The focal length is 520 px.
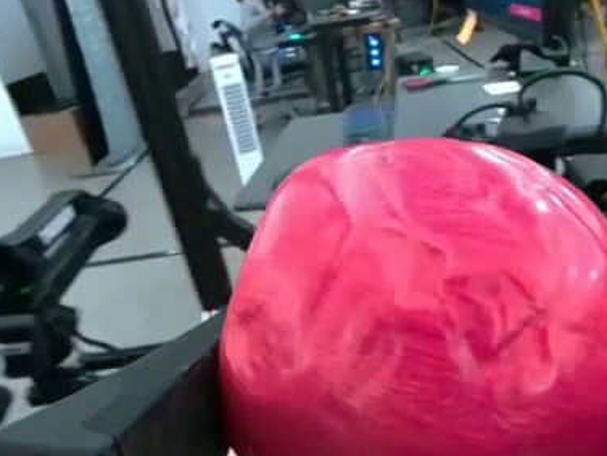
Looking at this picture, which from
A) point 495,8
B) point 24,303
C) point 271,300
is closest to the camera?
point 271,300

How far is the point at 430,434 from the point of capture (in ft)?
0.228

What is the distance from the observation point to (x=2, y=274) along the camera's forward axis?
623 mm

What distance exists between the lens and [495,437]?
0.068m

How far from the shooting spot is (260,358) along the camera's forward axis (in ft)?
0.260

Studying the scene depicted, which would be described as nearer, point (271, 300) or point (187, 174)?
point (271, 300)

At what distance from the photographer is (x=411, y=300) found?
7.3 cm

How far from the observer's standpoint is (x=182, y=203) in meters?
0.577

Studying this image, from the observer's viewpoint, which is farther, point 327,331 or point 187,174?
point 187,174

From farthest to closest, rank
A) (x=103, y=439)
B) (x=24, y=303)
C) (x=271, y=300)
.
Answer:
(x=24, y=303) > (x=271, y=300) > (x=103, y=439)

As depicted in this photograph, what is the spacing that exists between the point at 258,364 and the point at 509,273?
0.129ft

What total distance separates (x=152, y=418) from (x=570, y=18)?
2.976 feet

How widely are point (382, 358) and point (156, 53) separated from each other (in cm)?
50.2

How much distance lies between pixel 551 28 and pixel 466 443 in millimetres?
873

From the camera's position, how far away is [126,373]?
0.077 meters

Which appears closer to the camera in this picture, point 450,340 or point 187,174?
point 450,340

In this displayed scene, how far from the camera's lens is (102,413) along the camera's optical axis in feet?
0.214

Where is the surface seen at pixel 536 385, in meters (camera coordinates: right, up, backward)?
(0.032, -0.022, -0.068)

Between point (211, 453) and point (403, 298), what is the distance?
42 millimetres

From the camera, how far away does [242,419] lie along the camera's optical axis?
0.082 meters

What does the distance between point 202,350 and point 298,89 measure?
468.1 cm

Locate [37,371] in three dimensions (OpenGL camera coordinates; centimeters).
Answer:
(-25.4, -13.9, -53.5)

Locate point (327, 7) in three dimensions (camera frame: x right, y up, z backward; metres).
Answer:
(0.189, 1.612, -3.832)
